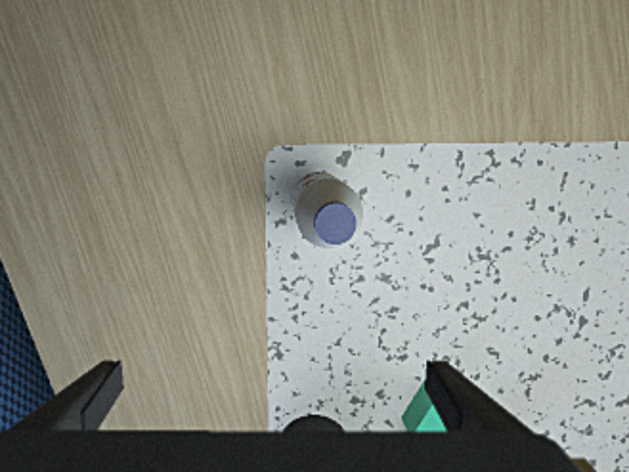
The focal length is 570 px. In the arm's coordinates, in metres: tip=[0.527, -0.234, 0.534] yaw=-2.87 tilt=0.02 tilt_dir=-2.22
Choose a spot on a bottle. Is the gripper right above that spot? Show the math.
Bottle: pixel (329, 216)
Spot straight below the gripper: (274, 200)
Error right in the picture ≈ 0.040 m
Error up in the picture ≈ 0.005 m, ignoring height (the point only appears below the landing spot because of the viewpoint)
Picture right, in the arm's axes = (cos(yaw), sin(yaw)) = (cos(-2.87), sin(-2.87)) = (-0.963, -0.268)
Picture up, in the arm's axes = (-sin(yaw), cos(yaw)) = (0.268, -0.963)
Move = error right * picture right + error up * picture up = 0.040 * (-0.963, -0.268) + 0.005 * (0.268, -0.963) = (-0.037, -0.016) m
Target = tip + move = (0.527, -0.234) + (-0.037, -0.016) = (0.490, -0.250) m
Distance to move = sqrt((-0.037)^2 + (-0.016)^2) = 0.040 m
Lined up (within 0.02 m)? 0.040 >= 0.02, so no
